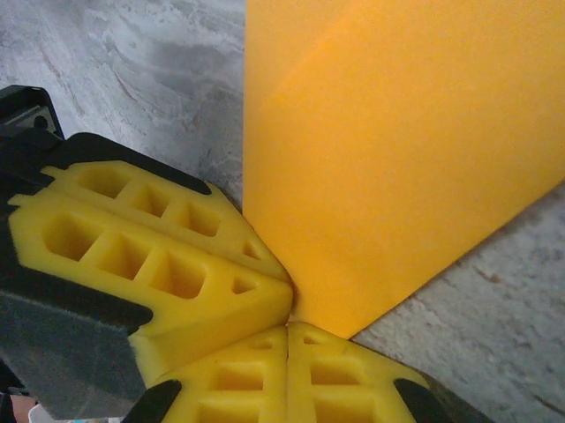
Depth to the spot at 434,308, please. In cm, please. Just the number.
6.2
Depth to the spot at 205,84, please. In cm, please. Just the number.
10.1
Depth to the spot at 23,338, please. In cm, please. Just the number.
6.4
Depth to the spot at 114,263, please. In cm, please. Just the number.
7.2
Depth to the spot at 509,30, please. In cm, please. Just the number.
4.2
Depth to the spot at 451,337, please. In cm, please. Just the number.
6.1
